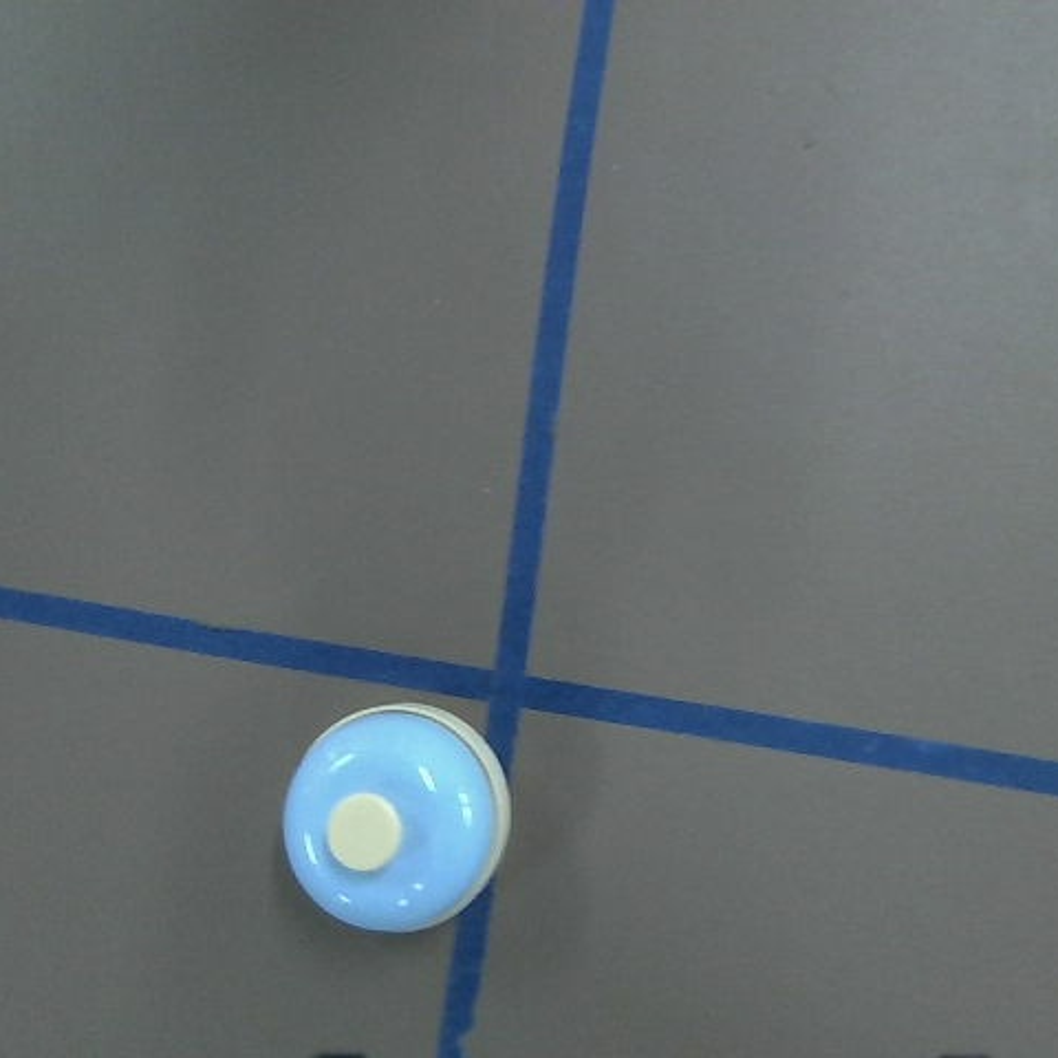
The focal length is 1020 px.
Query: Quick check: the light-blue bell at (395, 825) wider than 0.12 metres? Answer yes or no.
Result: no
